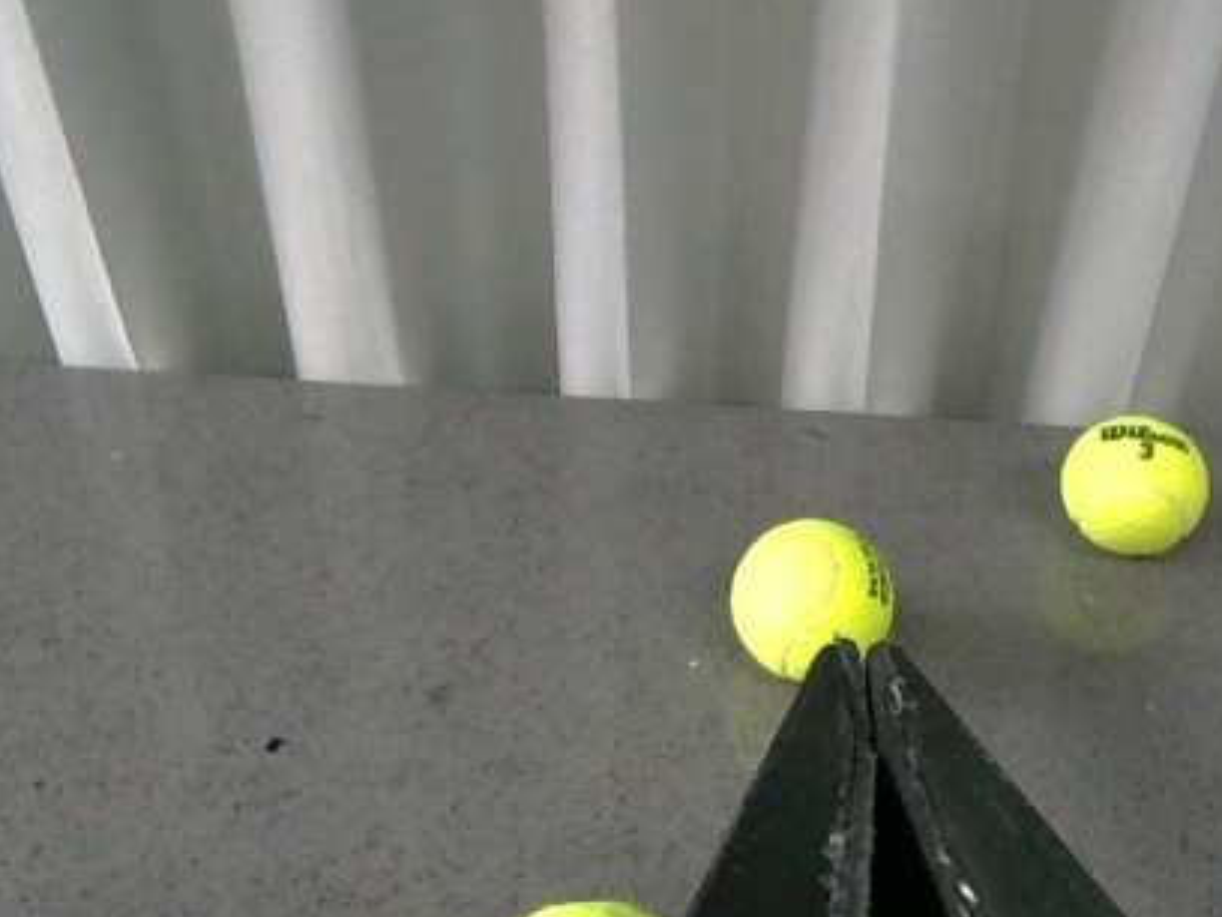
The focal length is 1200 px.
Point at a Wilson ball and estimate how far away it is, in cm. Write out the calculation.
Position in the image: (1136, 483)
Edges: (1061, 486), (1208, 486)
Span in the image = 1208 − 1061 = 147 px
True span ≈ 6.9 cm
Distance from the camera = focal length × true span / span in the image = 1200 × 6.9 / 147 = 56.3 cm
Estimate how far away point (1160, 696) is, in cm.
51.1
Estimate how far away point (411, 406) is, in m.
0.689
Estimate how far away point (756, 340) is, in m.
0.708
